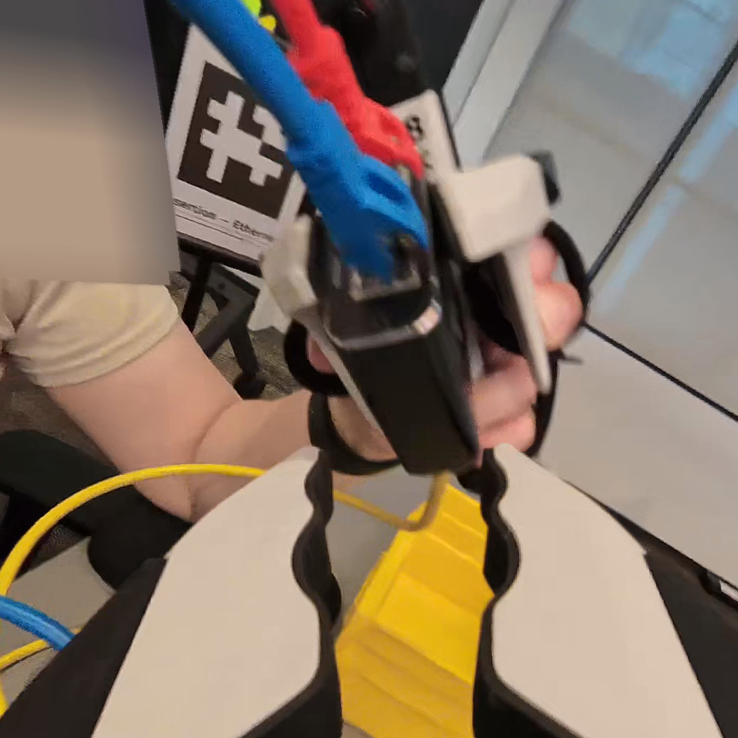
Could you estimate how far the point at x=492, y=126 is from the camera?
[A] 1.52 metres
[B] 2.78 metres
B
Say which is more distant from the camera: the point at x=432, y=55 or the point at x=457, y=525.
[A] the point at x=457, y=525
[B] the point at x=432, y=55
B
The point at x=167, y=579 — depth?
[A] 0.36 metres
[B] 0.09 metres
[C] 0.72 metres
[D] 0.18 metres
B
